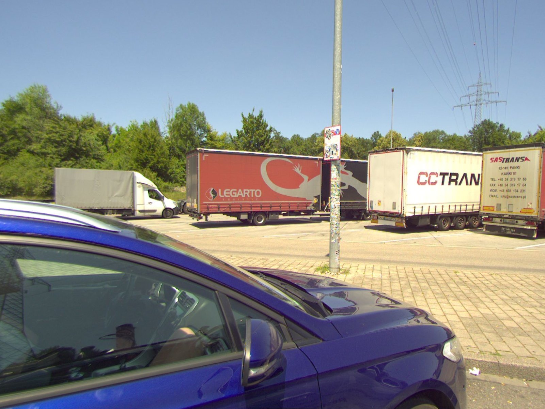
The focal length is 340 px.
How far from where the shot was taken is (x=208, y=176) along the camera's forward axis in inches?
699

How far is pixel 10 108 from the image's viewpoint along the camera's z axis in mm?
45683

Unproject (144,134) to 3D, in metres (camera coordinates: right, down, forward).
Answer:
(-14.31, -7.56, 38.63)

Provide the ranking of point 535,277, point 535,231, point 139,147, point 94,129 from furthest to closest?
point 94,129 → point 139,147 → point 535,231 → point 535,277

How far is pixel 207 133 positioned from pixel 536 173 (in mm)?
35381

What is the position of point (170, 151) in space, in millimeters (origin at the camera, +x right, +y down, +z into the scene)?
(-13505, -6808, 45373)

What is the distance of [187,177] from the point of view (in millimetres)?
18964

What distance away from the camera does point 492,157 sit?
15234 millimetres

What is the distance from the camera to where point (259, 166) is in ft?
62.6

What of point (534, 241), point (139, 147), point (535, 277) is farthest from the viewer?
point (139, 147)

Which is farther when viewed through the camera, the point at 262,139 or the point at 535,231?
the point at 262,139

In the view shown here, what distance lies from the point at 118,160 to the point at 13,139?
1406 centimetres

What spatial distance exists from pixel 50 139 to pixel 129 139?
9.56m

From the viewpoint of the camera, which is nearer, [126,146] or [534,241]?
[534,241]

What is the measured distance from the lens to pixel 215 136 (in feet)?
145

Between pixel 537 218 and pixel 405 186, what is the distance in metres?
6.16

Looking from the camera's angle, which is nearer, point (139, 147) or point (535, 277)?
point (535, 277)

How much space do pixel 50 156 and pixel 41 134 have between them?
9.81 feet

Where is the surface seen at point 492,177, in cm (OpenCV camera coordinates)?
(1036, -124, 1527)

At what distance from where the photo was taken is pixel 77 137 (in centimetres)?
4123

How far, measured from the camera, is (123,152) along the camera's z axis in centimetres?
4340

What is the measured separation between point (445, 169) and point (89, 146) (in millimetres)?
37611

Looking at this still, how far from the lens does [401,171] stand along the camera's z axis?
50.9 feet
